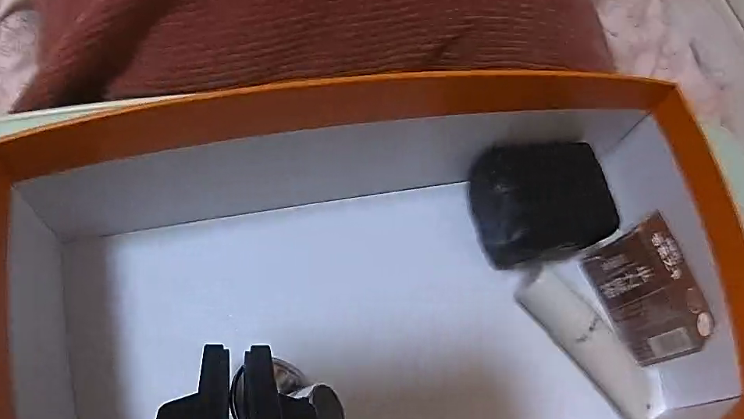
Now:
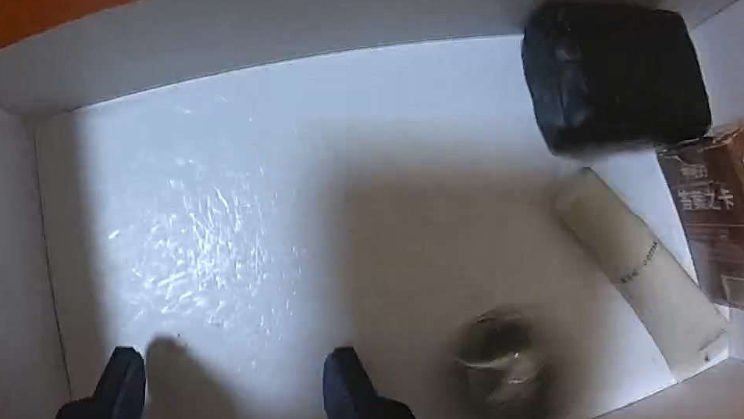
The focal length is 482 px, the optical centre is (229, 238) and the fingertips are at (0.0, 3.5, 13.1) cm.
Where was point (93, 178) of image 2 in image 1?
[120, 300]
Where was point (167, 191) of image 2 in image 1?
[191, 314]
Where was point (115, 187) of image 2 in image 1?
[140, 309]
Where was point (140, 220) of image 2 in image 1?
[166, 336]
